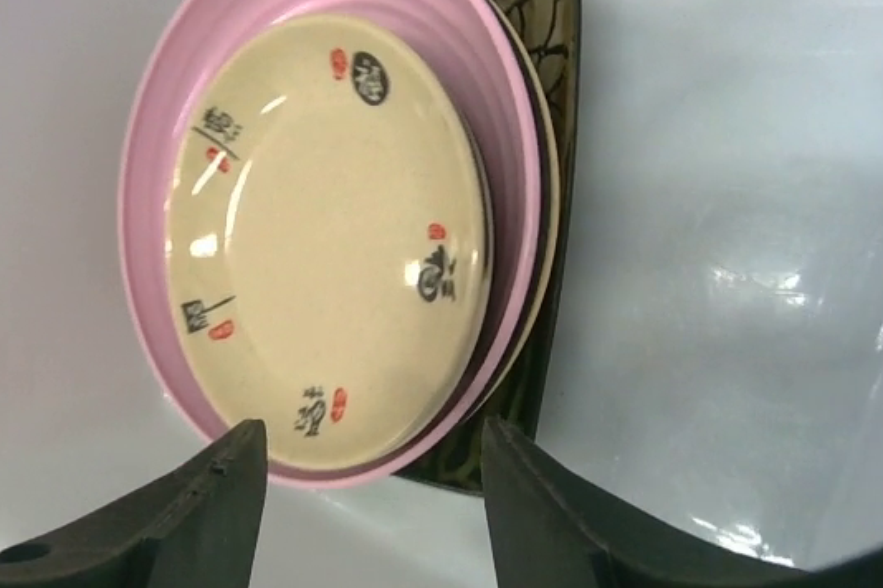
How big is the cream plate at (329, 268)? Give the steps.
True size ≈ 15.0 cm
Edges: (312, 15), (341, 467)
Size in the image = √((341 - 312)² + (467 - 15)²) = 453 px
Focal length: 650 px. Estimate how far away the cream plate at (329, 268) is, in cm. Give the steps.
Depth = focal length × true size / size in the image = 650 × 15.0 / 453 = 21.5 cm
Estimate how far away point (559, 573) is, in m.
0.09
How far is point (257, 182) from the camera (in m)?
0.24
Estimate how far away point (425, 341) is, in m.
0.20
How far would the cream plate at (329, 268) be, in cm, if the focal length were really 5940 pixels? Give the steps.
Depth = focal length × true size / size in the image = 5940 × 15.0 / 453 = 196.7 cm
